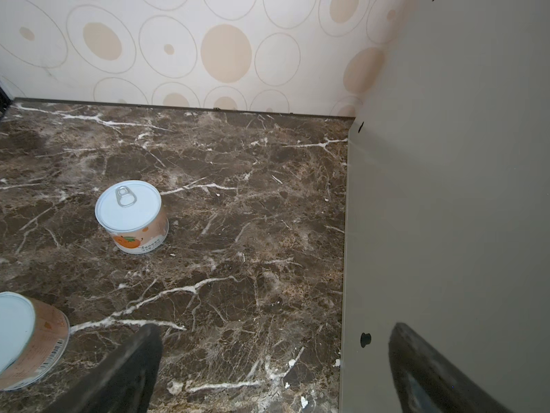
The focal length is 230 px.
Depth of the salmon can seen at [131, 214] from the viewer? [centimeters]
29.2 centimeters or so.
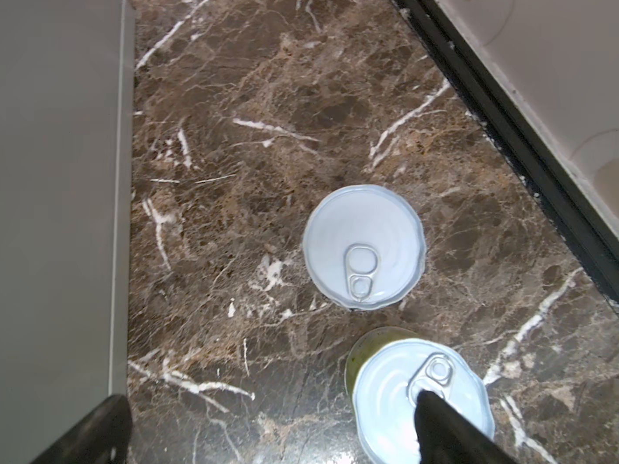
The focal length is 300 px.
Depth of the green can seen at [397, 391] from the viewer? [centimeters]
17.7 centimeters or so.
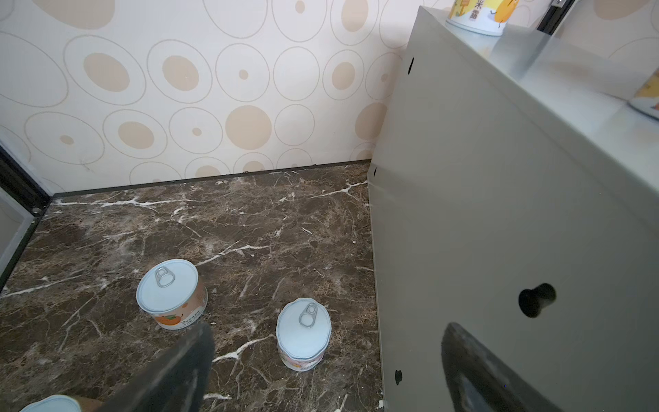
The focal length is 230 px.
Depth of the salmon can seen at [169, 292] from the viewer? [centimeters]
31.8 centimeters or so.
